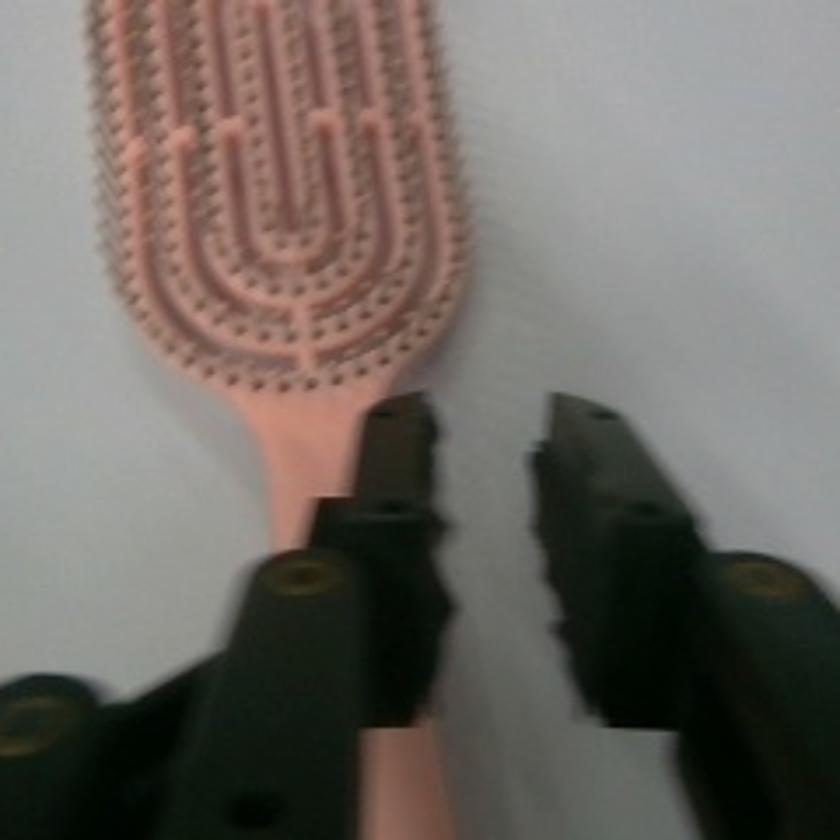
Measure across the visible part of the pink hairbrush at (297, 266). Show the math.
Actual size ≈ 7.1 cm
Edges: (115, 280), (464, 254)
Size in the image = √((464 − 115)² + (280 − 254)²) = 350 px
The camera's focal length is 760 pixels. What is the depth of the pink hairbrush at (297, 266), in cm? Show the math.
Distance = focal length × actual size / size in the image = 760 × 7.1 / 350 = 15.4 cm
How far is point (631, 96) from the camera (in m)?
0.176
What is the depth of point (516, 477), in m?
0.161
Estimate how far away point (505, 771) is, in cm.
15.1
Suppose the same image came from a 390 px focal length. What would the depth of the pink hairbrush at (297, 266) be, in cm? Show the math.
Distance = focal length × actual size / size in the image = 390 × 7.1 / 350 = 7.9 cm
